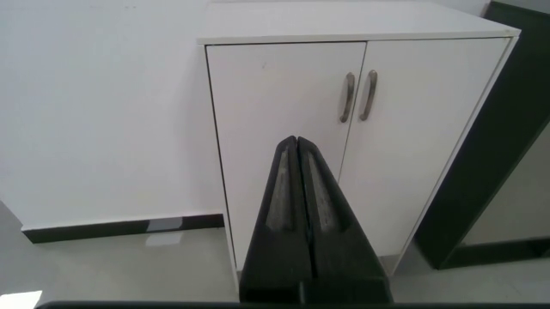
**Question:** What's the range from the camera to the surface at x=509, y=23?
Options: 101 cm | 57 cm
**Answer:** 57 cm

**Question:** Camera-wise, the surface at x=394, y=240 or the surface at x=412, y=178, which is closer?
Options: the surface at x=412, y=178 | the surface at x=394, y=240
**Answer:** the surface at x=412, y=178

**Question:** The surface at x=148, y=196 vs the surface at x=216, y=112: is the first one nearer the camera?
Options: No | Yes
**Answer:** No

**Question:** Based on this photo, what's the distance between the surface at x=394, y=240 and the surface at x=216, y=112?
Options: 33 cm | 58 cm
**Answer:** 58 cm

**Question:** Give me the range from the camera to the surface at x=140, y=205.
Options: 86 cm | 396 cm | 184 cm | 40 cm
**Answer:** 86 cm

